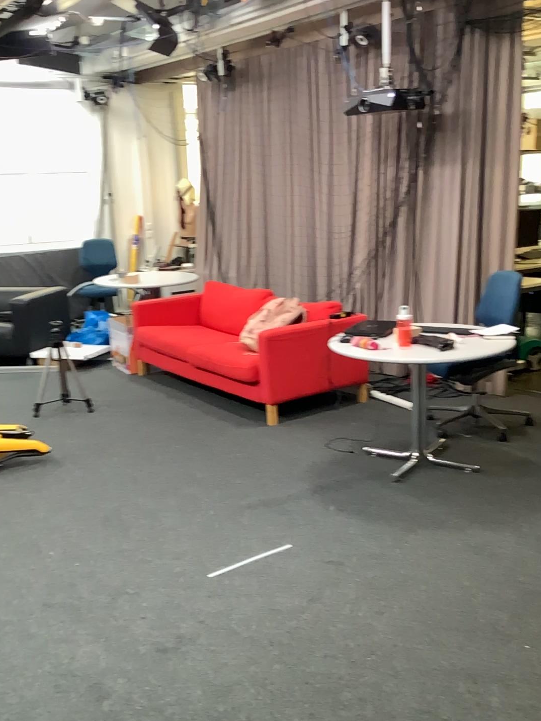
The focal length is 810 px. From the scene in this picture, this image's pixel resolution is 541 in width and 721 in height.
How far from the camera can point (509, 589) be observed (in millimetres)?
3145

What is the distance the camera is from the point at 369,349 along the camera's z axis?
14.0 feet

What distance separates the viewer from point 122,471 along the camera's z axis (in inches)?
182

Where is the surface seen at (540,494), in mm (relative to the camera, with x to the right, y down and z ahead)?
(1365, 678, 4071)

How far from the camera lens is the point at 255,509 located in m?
4.04

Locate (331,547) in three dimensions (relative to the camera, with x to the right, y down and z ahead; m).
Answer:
(0.27, 0.83, 3.58)

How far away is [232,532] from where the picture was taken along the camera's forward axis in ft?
12.4

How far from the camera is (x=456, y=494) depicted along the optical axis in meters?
4.11

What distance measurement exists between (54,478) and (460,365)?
2.32 meters

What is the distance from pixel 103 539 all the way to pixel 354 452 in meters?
1.68

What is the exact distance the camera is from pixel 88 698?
257 centimetres

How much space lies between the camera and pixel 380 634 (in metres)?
2.87

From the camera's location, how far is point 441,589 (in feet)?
10.4

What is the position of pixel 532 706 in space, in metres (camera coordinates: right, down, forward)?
(0.80, 1.06, 2.44)
